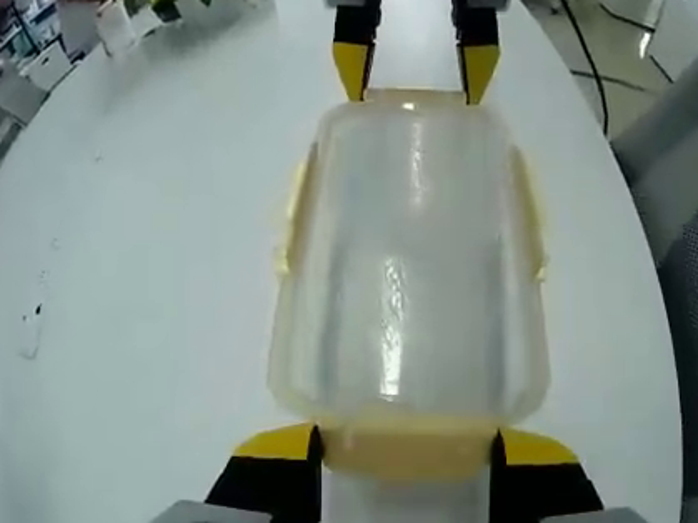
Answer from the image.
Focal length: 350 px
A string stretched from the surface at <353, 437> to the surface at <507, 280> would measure 121 mm.
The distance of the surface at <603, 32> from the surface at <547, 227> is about 3181 mm.
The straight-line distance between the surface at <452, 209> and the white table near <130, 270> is 272 mm.
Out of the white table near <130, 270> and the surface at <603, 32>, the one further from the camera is the surface at <603, 32>.
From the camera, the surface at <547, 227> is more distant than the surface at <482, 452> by 133 mm.
